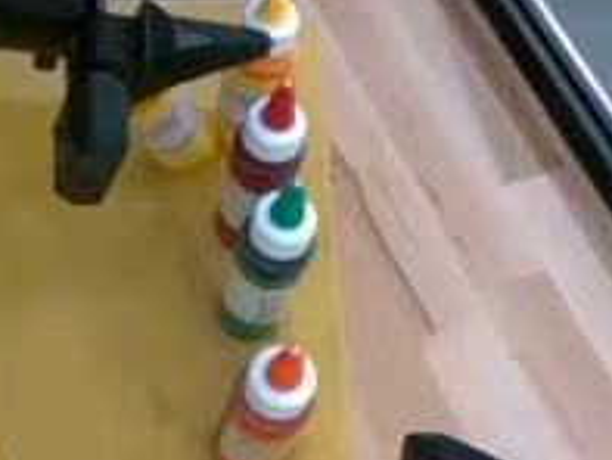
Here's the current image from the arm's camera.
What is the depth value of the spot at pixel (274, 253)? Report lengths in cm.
Close to 44.9 cm.
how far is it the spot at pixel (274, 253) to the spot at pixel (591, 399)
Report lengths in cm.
That's roughly 19.7 cm.
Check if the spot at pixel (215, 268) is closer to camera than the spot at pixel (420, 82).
yes
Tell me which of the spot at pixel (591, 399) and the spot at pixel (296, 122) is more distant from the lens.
The spot at pixel (591, 399) lies farther out.
